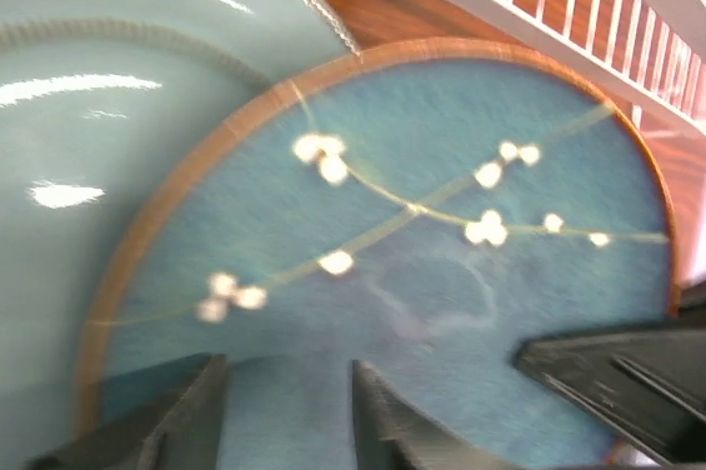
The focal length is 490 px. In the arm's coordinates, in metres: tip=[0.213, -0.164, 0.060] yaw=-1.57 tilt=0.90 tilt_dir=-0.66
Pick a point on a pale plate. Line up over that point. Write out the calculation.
Pale plate: pixel (33, 271)
Spot straight below the gripper: (287, 368)
Gap right in the image ≈ -0.060 m
Gap up in the image ≈ 0.031 m
Image right, in the arm's axes = (cos(yaw), sin(yaw)) = (cos(-1.57), sin(-1.57)) = (0.001, -1.000)
Image up, in the arm's axes = (-sin(yaw), cos(yaw)) = (1.000, 0.001)
Move = gap right * image right + gap up * image up = -0.060 * (0.001, -1.000) + 0.031 * (1.000, 0.001) = (0.031, 0.060) m
New position = tip + move = (0.213, -0.164) + (0.031, 0.060) = (0.244, -0.104) m
Distance to move = sqrt(0.031^2 + 0.060^2) = 0.068 m
Lined up before the move (within 0.02 m)? 0.068 >= 0.02, so no
